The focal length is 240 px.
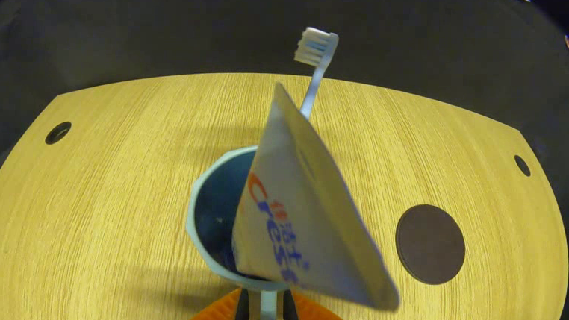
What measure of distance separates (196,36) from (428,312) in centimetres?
48.8

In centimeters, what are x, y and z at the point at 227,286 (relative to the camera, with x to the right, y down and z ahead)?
(-4.7, 12.3, 17.3)

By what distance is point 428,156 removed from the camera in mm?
305

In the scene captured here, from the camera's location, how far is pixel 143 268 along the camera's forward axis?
0.568 feet

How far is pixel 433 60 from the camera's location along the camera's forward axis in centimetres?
31.1

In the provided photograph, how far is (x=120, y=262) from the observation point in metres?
0.172

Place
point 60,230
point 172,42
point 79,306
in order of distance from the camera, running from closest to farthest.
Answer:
point 79,306 → point 60,230 → point 172,42

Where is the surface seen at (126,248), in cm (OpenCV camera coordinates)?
(-15.6, 9.6, 18.3)

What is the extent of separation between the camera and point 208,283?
0.174m

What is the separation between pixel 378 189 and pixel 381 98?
0.682ft

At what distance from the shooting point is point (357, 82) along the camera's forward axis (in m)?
0.388

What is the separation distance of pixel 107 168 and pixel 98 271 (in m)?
0.150

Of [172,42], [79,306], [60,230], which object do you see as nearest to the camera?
[79,306]

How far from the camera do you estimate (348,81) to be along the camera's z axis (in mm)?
398

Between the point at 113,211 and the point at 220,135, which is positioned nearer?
the point at 113,211

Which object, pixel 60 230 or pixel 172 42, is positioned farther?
pixel 172 42

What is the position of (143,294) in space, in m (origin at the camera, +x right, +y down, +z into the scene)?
(-0.127, 0.136, 0.156)

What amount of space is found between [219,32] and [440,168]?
37.9 cm

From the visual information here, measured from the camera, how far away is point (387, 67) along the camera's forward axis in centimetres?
34.6

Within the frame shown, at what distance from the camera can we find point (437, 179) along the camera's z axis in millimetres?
279

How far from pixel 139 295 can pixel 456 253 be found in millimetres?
344

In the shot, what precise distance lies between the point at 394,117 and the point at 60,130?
58.1 cm
